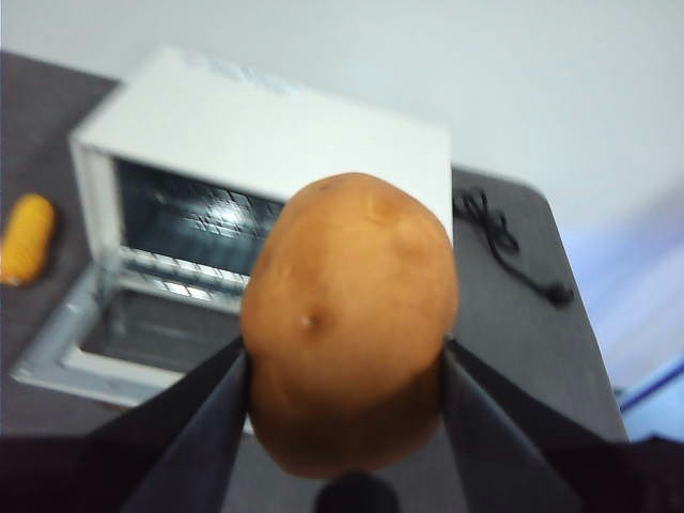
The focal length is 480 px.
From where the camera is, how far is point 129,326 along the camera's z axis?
53.6 cm

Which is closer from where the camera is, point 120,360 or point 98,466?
point 98,466

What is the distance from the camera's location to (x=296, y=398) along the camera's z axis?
10.8 centimetres

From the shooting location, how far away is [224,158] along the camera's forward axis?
45.6 centimetres

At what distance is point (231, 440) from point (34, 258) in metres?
0.52

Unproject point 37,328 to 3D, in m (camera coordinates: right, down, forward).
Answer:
(-0.328, 0.077, 0.507)

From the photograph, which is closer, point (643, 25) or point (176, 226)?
point (176, 226)

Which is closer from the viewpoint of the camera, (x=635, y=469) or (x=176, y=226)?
(x=635, y=469)

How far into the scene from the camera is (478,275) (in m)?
0.75

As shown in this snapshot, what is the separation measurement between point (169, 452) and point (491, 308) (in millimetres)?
678

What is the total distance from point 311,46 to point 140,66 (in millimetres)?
300

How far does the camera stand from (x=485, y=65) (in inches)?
31.48

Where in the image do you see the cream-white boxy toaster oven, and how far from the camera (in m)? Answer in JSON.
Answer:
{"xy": [268, 140], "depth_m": 0.493}

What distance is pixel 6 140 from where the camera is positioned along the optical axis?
2.202ft

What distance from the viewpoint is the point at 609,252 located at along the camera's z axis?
44.04 inches

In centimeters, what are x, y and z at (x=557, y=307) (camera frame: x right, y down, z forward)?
(32.2, 8.2, 75.4)

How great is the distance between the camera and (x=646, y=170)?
3.094 ft

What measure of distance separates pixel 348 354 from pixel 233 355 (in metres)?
0.03
